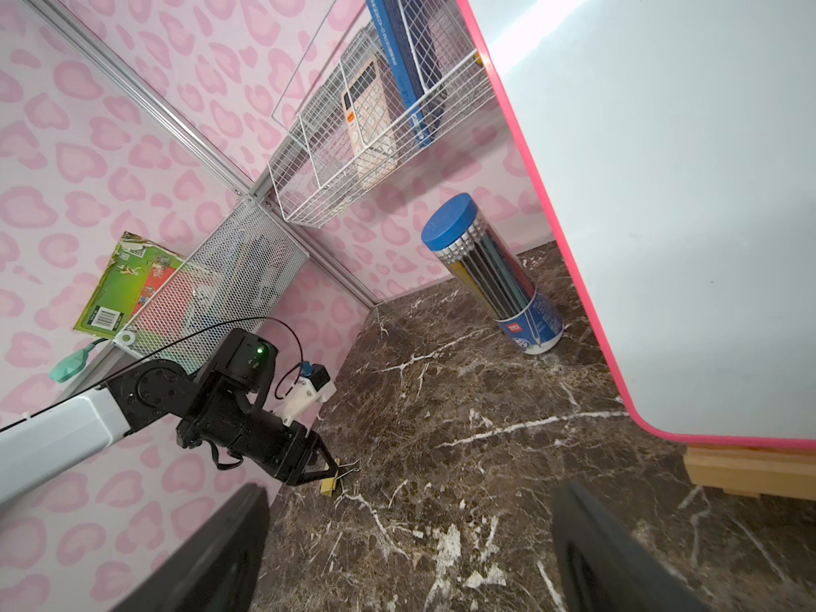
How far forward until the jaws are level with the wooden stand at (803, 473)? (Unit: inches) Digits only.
2.6
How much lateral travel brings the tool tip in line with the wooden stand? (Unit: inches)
right by 8.4
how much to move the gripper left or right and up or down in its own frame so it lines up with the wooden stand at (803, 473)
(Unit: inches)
right by 8.4 / down by 2.7
